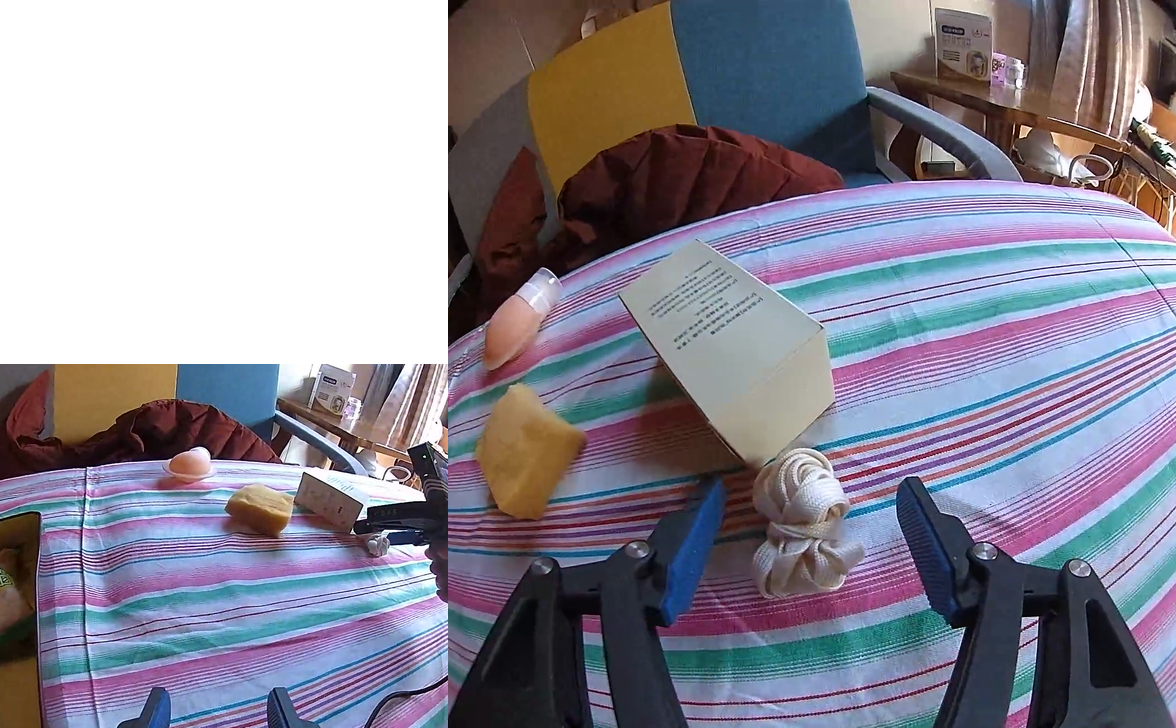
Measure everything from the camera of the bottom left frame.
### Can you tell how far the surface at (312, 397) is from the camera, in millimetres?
Estimated at 1211 mm.

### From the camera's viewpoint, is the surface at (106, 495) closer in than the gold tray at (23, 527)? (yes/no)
no

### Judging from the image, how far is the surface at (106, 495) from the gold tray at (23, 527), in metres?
It comes to 0.147 m.

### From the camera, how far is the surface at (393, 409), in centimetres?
I'd estimate 140.2 cm.

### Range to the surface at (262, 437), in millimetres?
The depth is 1077 mm.

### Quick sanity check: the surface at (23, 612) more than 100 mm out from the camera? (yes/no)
yes

